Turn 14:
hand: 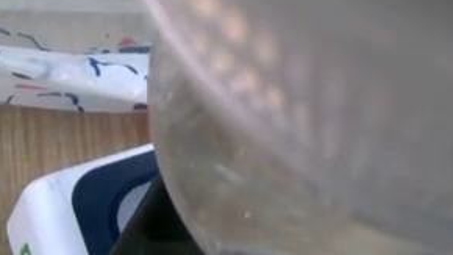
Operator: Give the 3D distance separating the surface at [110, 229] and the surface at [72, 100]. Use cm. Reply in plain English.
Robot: Around 6.4 centimeters.
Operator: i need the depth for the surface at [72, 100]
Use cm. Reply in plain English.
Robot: It's 22.0 centimeters away.
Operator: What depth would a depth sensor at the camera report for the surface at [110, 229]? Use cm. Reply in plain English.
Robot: Approximately 18.0 centimeters.
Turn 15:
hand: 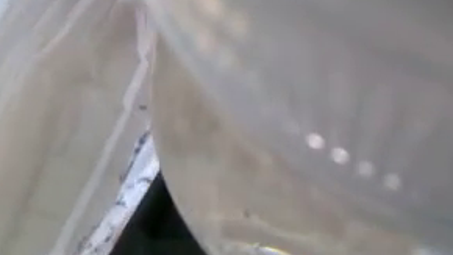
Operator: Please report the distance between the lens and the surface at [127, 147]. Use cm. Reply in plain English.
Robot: Close to 46.7 centimeters.
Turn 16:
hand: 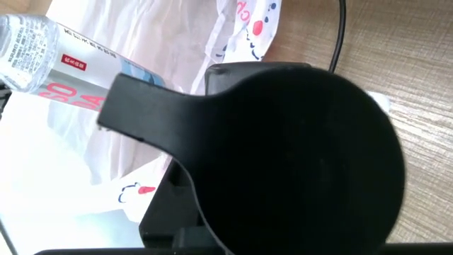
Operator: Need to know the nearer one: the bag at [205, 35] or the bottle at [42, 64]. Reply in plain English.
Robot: The bottle, by the look of it.
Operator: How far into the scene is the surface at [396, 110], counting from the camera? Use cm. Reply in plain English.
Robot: That's 17.7 centimeters.
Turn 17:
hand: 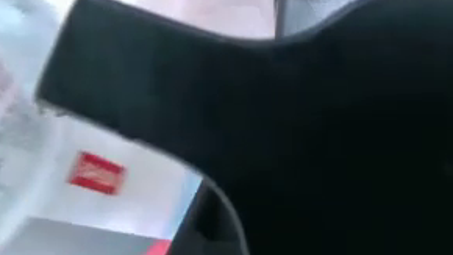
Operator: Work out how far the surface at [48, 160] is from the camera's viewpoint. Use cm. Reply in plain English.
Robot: About 8.5 centimeters.
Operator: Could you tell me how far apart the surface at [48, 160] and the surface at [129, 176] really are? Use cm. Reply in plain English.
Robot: Just about 2.1 centimeters.
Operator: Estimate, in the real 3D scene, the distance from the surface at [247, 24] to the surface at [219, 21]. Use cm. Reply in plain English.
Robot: Around 1.3 centimeters, point to point.
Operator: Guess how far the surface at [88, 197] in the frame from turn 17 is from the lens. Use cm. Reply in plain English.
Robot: Roughly 9.5 centimeters from the viewpoint.
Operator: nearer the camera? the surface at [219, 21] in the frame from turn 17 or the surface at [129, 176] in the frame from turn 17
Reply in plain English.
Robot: The surface at [129, 176] in the frame from turn 17.
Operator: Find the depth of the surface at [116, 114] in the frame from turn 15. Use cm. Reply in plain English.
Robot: Roughly 48.7 centimeters from the viewpoint.
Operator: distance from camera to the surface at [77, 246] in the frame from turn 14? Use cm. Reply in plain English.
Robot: About 17.6 centimeters from the camera.
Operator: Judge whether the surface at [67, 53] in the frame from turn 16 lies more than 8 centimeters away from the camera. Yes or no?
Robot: yes
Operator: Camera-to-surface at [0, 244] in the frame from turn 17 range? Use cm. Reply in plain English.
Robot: Around 8.5 centimeters.
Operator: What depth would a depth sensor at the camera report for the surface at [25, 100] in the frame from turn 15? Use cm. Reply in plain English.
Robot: That's 47.9 centimeters.
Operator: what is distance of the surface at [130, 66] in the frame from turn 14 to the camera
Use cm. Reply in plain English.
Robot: Depth: 20.6 centimeters.
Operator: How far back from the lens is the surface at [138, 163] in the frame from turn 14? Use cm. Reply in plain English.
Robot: 19.1 centimeters from the camera.
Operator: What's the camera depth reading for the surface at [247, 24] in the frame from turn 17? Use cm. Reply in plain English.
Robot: Estimated at 23.4 centimeters.
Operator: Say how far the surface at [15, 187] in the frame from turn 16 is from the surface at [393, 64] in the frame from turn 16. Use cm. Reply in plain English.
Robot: That's roughly 33.9 centimeters.
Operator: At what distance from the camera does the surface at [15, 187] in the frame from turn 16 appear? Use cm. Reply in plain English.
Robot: 20.7 centimeters or so.
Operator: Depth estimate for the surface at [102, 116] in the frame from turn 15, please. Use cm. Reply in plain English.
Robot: Estimated at 48.9 centimeters.
